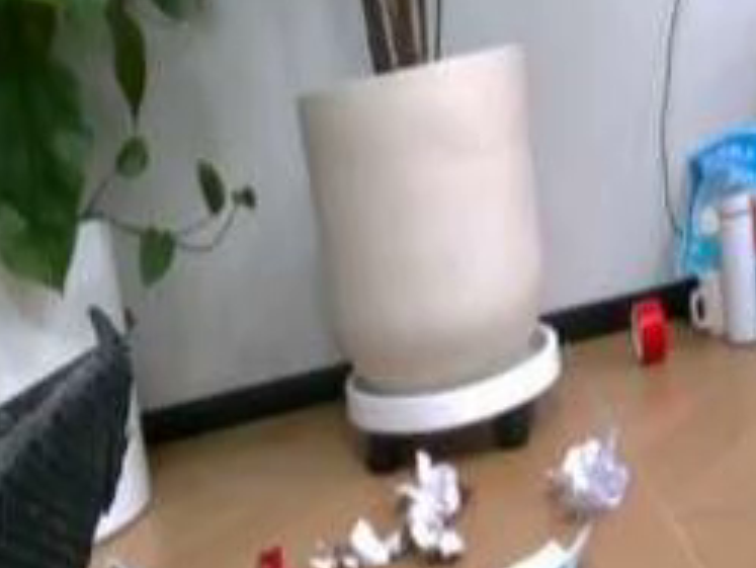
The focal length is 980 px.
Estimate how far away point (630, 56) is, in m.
2.06
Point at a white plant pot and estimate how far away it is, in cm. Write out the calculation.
Location: (417, 153)
Edges: (323, 243), (535, 208)
Span in the image = sqrt((535 - 323)**2 + (243 - 208)**2) = 215 px
Physical span ~ 35.8 cm
Distance from the camera = focal length * physical span / span in the image = 980 * 35.8 / 215 = 163.2 cm
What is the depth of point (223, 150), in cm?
205.2
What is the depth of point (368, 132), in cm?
154.7
